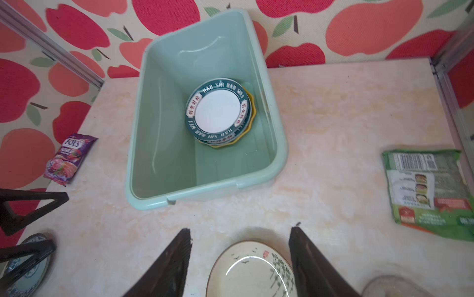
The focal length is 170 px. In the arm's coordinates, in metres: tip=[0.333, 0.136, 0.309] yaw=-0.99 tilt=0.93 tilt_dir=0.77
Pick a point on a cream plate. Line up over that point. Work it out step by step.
Cream plate: at (248, 272)
Going straight down, the gripper lands at: (272, 228)
Gap right in the picture ≈ -0.056 m
Gap up in the picture ≈ -0.076 m
Picture right, in the arm's axes = (cos(yaw), sin(yaw)) = (cos(-0.99), sin(-0.99)) = (0.549, -0.836)
Picture up, in the arm's axes = (-sin(yaw), cos(yaw)) = (0.836, 0.549)
Move = gap right × picture right + gap up × picture up = -0.056 × (0.549, -0.836) + (-0.076) × (0.836, 0.549) = (-0.094, 0.005) m
New position = tip + move = (0.333, 0.136) + (-0.094, 0.005) = (0.239, 0.141) m
Length of the move = √((-0.094)² + 0.005²) = 0.094 m
Lined up already (within 0.02 m)? 0.094 ≥ 0.02, so no
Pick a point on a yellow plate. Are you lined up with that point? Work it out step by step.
Yellow plate: at (253, 113)
Going straight down, the gripper lands at: (272, 228)
Gap right in the picture ≈ -0.026 m
Gap up in the picture ≈ 0.257 m
Picture right, in the arm's axes = (cos(yaw), sin(yaw)) = (cos(-0.99), sin(-0.99)) = (0.549, -0.836)
Picture up, in the arm's axes = (-sin(yaw), cos(yaw)) = (0.836, 0.549)
Move = gap right × picture right + gap up × picture up = -0.026 × (0.549, -0.836) + 0.257 × (0.836, 0.549) = (0.201, 0.163) m
New position = tip + move = (0.333, 0.136) + (0.201, 0.163) = (0.534, 0.299) m
Length of the move = √(0.201² + 0.163²) = 0.259 m
Lined up (within 0.02 m)? 0.259 ≥ 0.02, so no
